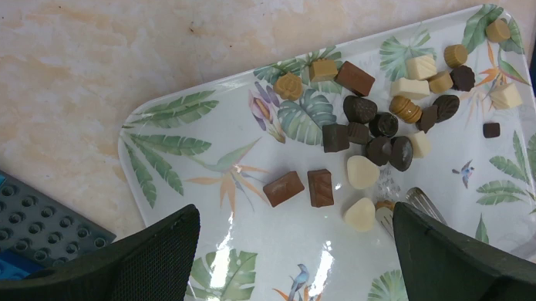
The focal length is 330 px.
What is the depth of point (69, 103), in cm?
28.2
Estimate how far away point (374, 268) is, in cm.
36.2
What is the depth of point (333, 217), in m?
0.345
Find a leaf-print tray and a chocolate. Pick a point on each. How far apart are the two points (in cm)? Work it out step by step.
Leaf-print tray: pixel (296, 288), depth ≈ 34.0 cm
Chocolate: pixel (280, 191), depth ≈ 31.1 cm
Offset across the image ≈ 10.3 cm
Depth offset = 34.0 - 31.1 = 2.9 cm
Total distance = √(offset across the image² + depth offset²) = √(10.3² + 2.9²) = 10.7 cm
